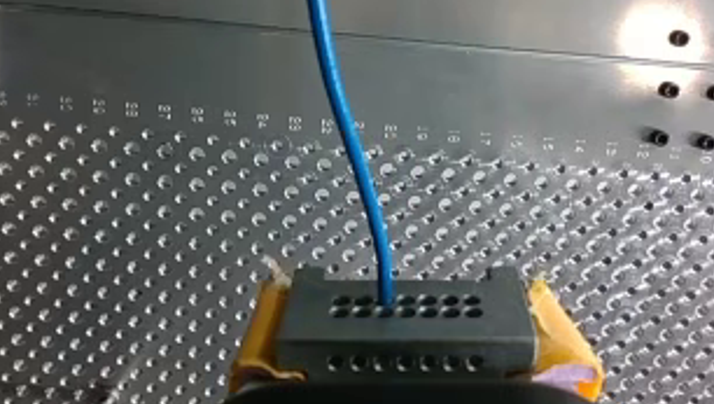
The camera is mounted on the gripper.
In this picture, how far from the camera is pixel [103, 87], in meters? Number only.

0.439

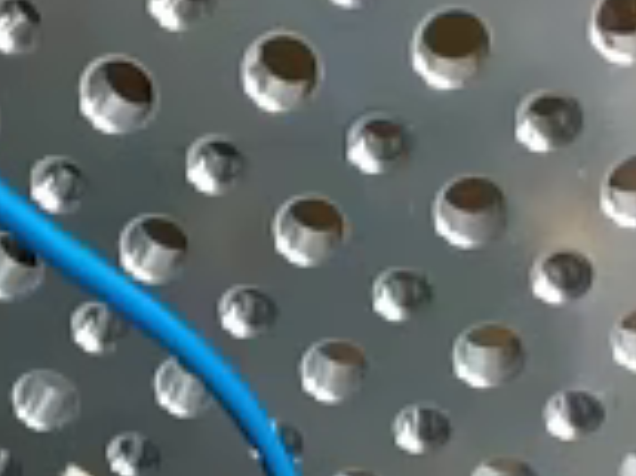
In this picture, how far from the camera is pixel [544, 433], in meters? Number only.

0.176

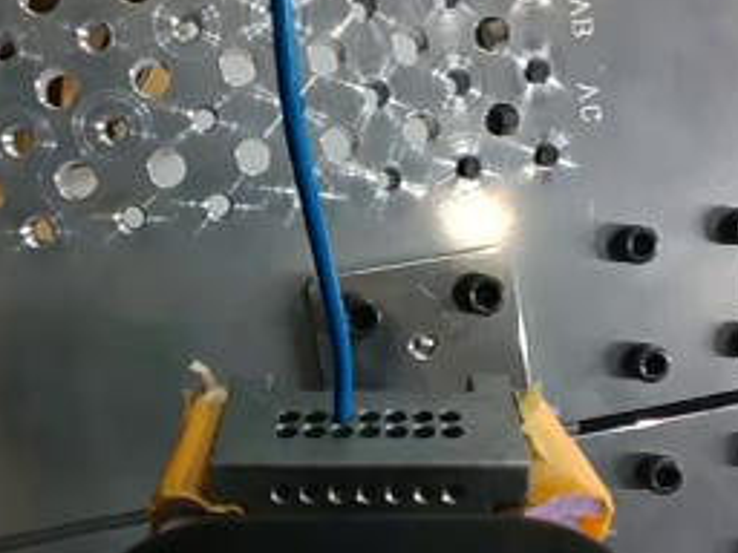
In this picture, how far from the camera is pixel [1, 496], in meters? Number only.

0.196

